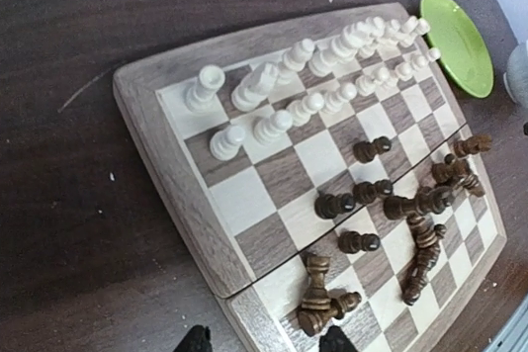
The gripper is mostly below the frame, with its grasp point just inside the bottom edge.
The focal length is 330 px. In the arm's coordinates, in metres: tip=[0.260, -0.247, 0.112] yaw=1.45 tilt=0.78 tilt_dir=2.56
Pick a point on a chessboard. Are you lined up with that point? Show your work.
Chessboard: at (248, 223)
Where the gripper would land if lowered straight down: (194, 297)
Offset right in the picture ≈ 0.024 m
Offset up in the picture ≈ 0.044 m
Picture right, in the arm's axes = (cos(yaw), sin(yaw)) = (cos(1.45), sin(1.45)) = (0.121, 0.993)
Picture up, in the arm's axes = (-sin(yaw), cos(yaw)) = (-0.993, 0.121)
Move = offset right × picture right + offset up × picture up = 0.024 × (0.121, 0.993) + 0.044 × (-0.993, 0.121) = (-0.041, 0.029) m
Goal = tip + move = (0.260, -0.247) + (-0.041, 0.029) = (0.219, -0.218) m
Length of the move = √((-0.041)² + 0.029²) = 0.050 m
Lined up (within 0.02 m)? 0.050 ≥ 0.02, so no
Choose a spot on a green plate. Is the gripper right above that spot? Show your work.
Green plate: at (466, 60)
Where the gripper would land if lowered straight down: (194, 297)
Offset right in the picture ≈ 0.323 m
Offset up in the picture ≈ 0.257 m
Picture right, in the arm's axes = (cos(yaw), sin(yaw)) = (cos(1.45), sin(1.45)) = (0.121, 0.993)
Picture up, in the arm's axes = (-sin(yaw), cos(yaw)) = (-0.993, 0.121)
Move = offset right × picture right + offset up × picture up = 0.323 × (0.121, 0.993) + 0.257 × (-0.993, 0.121) = (-0.216, 0.352) m
Goal = tip + move = (0.260, -0.247) + (-0.216, 0.352) = (0.044, 0.105) m
Length of the move = √((-0.216)² + 0.352²) = 0.413 m
Lined up (within 0.02 m)? 0.413 ≥ 0.02, so no
